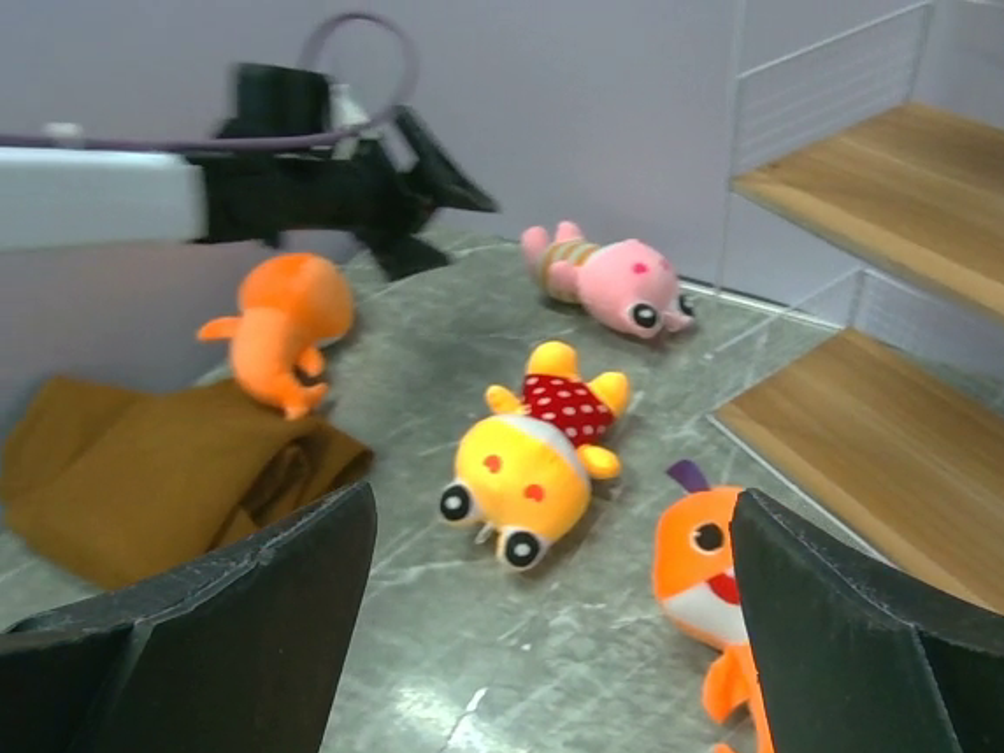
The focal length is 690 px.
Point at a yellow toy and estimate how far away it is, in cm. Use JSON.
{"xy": [530, 460], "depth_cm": 54.1}
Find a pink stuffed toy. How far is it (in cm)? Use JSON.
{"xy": [623, 281], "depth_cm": 69.3}
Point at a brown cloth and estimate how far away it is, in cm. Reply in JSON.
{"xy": [125, 483], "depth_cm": 59.6}
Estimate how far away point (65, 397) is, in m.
0.661
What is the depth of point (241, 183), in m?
0.470
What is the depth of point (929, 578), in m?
0.514
